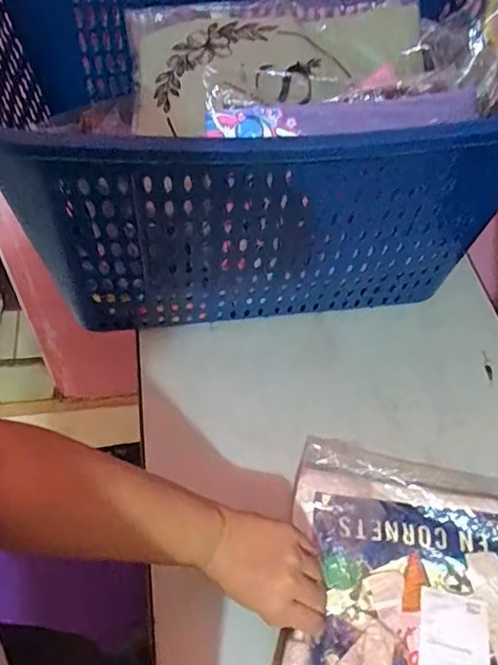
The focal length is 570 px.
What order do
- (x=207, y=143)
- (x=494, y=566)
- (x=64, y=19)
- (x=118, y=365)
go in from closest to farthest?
(x=207, y=143) < (x=494, y=566) < (x=64, y=19) < (x=118, y=365)

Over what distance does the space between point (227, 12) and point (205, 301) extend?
1.117 feet

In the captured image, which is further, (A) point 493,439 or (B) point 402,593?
(A) point 493,439

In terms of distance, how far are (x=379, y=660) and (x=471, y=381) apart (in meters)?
0.33

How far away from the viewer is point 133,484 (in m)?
0.40

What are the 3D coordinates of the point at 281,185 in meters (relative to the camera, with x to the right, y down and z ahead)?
(0.027, -0.123, 0.487)

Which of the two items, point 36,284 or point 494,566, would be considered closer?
point 494,566

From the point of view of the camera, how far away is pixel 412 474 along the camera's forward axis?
0.59 meters

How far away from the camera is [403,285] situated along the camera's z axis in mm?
671

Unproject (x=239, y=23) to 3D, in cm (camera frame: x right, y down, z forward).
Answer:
(-1.1, -34.9, 65.9)

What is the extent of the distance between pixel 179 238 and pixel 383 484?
31.3cm

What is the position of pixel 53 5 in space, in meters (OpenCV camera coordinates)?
(-0.241, -0.404, 0.719)

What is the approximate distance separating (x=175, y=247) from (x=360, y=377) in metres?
0.27

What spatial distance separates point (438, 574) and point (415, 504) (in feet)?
0.22

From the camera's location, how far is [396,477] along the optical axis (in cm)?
58.0

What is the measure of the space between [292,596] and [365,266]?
1.111ft

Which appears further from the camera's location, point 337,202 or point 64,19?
point 64,19

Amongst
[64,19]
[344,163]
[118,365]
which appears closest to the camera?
[344,163]

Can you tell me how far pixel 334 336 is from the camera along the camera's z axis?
0.68 m

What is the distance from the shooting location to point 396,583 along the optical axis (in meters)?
0.52

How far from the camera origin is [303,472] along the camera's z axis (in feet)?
1.87

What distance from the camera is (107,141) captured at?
41.2 centimetres

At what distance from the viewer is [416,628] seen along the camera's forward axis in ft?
1.63
